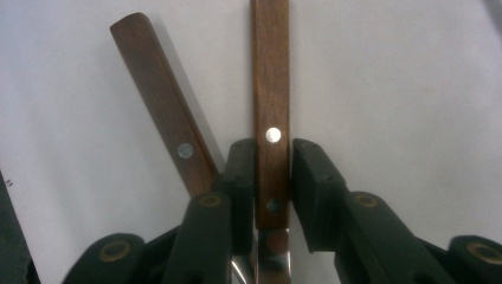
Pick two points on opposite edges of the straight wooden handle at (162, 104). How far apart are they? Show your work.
Real size ≈ 1.5 cm
Opposite edges: (150, 111), (183, 95)
Apparent size = √((183 - 150)² + (111 - 95)²) = 37 px
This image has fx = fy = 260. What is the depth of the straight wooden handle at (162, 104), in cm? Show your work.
Distance = focal length · real size / apparent size = 260 · 1.5 / 37 = 10.5 cm
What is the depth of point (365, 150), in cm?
11.2
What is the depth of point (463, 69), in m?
0.113
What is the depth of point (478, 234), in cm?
11.0
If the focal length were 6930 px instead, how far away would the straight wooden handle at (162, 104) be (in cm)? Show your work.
Distance = focal length · real size / apparent size = 6930 · 1.5 / 37 = 280.9 cm
